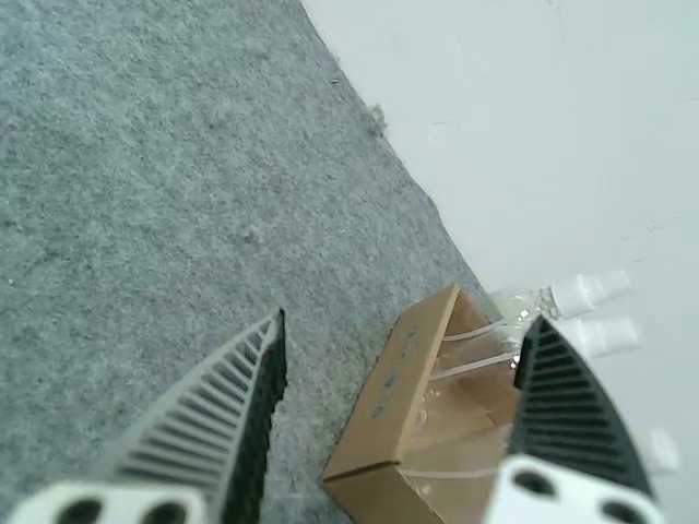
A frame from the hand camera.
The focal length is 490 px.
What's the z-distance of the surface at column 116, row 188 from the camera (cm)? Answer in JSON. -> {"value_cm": 22.1}
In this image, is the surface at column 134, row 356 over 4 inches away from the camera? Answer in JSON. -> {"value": true}
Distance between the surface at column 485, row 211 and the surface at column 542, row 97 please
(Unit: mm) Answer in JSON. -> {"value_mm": 113}
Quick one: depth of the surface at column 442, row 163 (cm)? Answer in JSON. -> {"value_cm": 49.4}
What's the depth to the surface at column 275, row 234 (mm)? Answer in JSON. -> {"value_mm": 270}
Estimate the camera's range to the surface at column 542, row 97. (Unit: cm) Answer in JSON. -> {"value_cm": 42.7}
